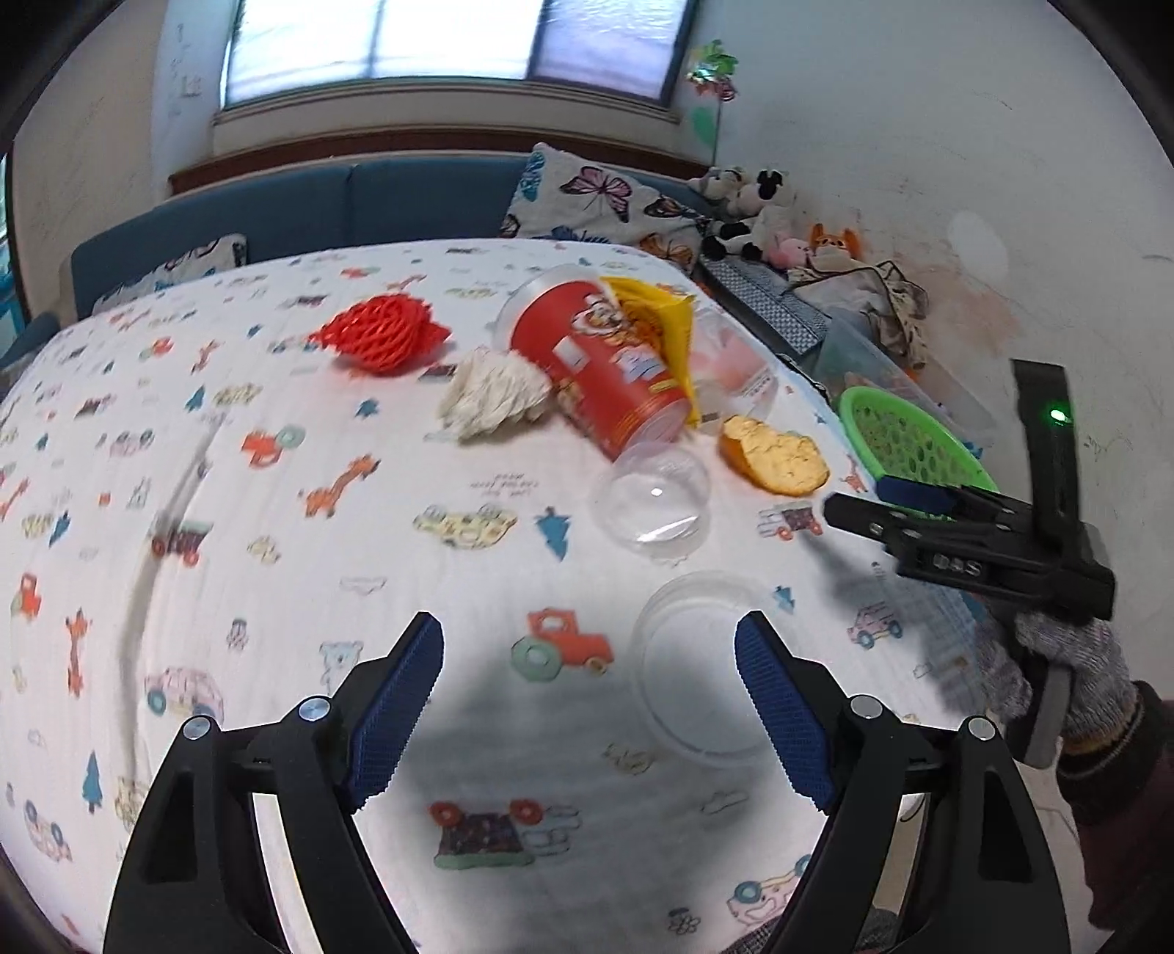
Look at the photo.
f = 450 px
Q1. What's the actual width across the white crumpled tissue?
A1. 2.5 inches.

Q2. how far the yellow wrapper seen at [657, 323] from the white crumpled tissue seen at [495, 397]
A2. 4.2 inches.

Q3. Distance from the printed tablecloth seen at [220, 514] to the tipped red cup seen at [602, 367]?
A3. 9.2 inches.

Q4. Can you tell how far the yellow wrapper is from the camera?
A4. 10.0 inches.

